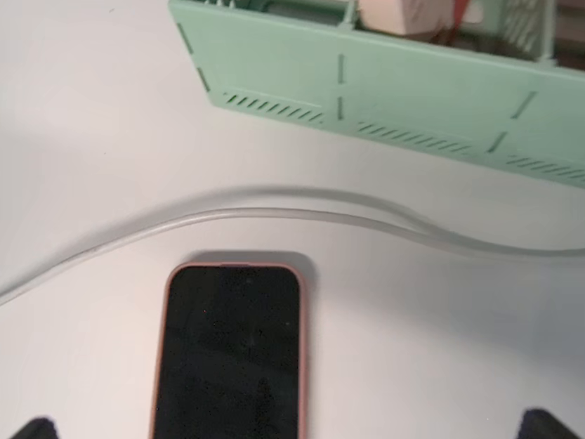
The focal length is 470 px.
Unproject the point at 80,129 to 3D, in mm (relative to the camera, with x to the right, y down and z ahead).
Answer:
(-135, -54, 292)

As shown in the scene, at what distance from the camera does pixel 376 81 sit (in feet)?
0.715

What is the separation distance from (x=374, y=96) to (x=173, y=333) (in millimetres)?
152

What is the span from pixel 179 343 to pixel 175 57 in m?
0.168

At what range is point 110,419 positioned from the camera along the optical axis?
248 mm

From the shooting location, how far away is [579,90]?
187mm

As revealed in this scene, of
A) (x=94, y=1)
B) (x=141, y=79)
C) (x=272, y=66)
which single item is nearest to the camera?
(x=272, y=66)

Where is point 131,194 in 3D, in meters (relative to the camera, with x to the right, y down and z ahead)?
(-0.096, -0.015, 0.279)

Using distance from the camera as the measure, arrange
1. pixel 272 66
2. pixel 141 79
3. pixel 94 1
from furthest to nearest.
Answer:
1. pixel 94 1
2. pixel 141 79
3. pixel 272 66

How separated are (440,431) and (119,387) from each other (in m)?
0.160

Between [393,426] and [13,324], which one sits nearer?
[393,426]

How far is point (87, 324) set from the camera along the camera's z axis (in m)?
0.261

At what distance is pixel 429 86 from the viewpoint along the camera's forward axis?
0.691 ft

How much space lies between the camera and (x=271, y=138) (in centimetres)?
28.2

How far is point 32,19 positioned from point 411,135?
274 millimetres

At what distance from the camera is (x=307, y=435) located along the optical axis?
24.0 cm

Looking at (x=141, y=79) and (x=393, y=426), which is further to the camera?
(x=141, y=79)

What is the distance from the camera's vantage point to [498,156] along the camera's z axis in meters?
0.254

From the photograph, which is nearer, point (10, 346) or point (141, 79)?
point (10, 346)

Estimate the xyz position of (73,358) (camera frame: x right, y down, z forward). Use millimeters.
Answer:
(-117, 67, 256)

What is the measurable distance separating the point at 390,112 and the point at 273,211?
0.082 metres

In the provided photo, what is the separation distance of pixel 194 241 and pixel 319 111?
0.320 ft

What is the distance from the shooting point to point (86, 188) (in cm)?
28.2
